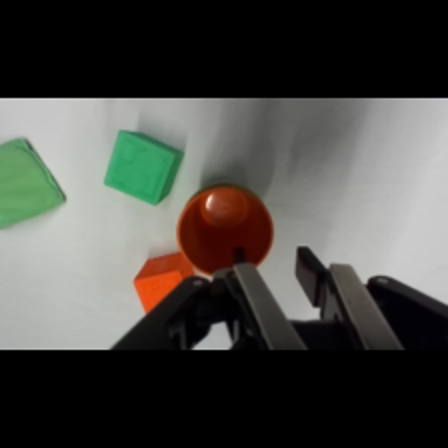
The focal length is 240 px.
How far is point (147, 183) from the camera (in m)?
0.236
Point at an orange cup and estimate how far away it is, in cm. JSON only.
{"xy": [219, 223], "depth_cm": 27.9}
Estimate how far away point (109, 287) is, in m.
0.331
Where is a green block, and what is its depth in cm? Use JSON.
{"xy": [145, 169], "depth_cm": 23.2}
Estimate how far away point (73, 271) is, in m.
0.325
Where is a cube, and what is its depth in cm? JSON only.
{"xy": [159, 277], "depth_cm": 26.9}
